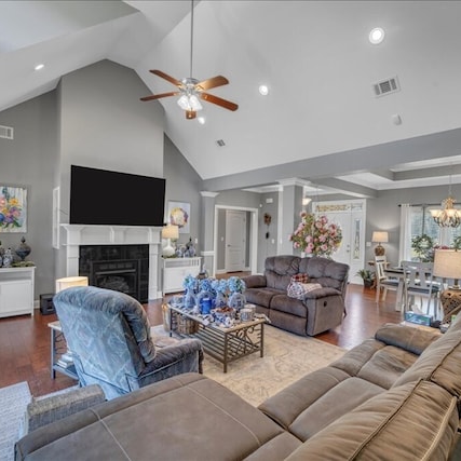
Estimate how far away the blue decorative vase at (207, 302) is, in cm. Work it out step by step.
Opposite edges: (205, 290), (205, 314)
Actual size ≈ 27.0 cm
Size in the image = 314 − 290 = 24 px
Focal length ≈ 300 px
Depth = focal length × actual size / size in the image = 300 × 27.0 / 24 = 337.5 cm
